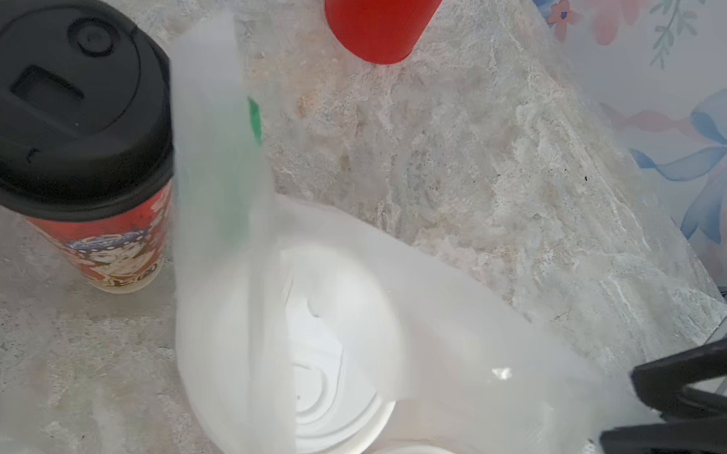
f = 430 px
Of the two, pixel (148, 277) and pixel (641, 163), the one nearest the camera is pixel (148, 277).
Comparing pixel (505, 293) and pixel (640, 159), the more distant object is pixel (640, 159).
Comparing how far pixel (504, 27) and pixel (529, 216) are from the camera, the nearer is pixel (529, 216).
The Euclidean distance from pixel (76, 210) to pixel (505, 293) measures thirty-seven centimetres.
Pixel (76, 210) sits fifteen centimetres from the camera.
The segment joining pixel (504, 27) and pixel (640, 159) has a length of twenty-six centimetres.
